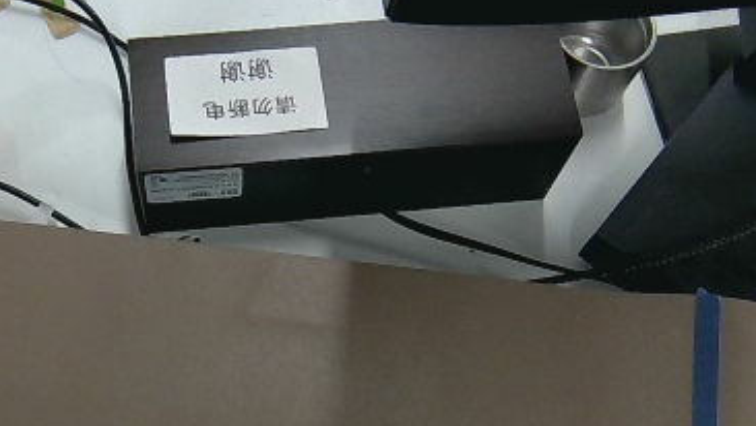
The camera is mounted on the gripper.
1. Direction check: does moving the cup at pixel column 606, row 50 to the black box at pixel column 445, row 114 mean going left or right in the image?
left
2. Hey, quick question: would the black box at pixel column 445, row 114 be narrow enough for the gripper if the fingers open to 15 cm?
yes
3. Regarding the picture, is the black box at pixel column 445, row 114 down or up from the cup at pixel column 606, row 50?
down
